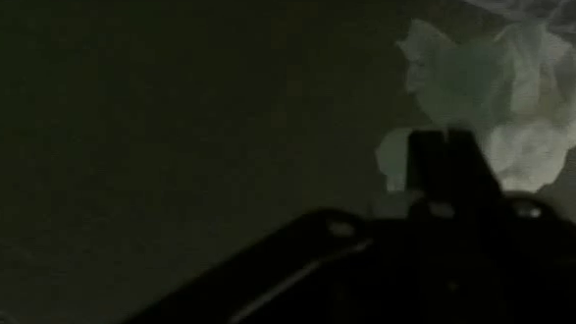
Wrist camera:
Question: Say which is nearer to the lens: the surface at <452, 210> or the surface at <46, 30>. Tell me briefly.
Answer: It looks like the surface at <452, 210> is nearer.

Question: What distance is there between the surface at <30, 185> and the surface at <228, 32>? No need to be exact. Tell me briefly.
Answer: Looks like 142 millimeters.

Question: Distance from the surface at <273, 70> to the surface at <109, 109>? No need to be exact. Tell me briefly.
Answer: Roughly 99 millimeters in a straight line.

Question: How far is the surface at <273, 70> from where the picture was taken? No need to be exact. Tell me briefly.
Answer: About 435 millimeters.

Question: Report the depth value at the surface at <228, 32>. No need to be exact. Tell me briefly.
Answer: It's 430 millimeters away.

Question: Let me check the distance from the surface at <452, 210> to the surface at <323, 42>. No need to be exact. Tell me briefly.
Answer: approx 323 millimeters

Question: Estimate depth: the surface at <323, 42>. No need to be exact. Tell me briefly.
Answer: Depth: 441 millimeters.

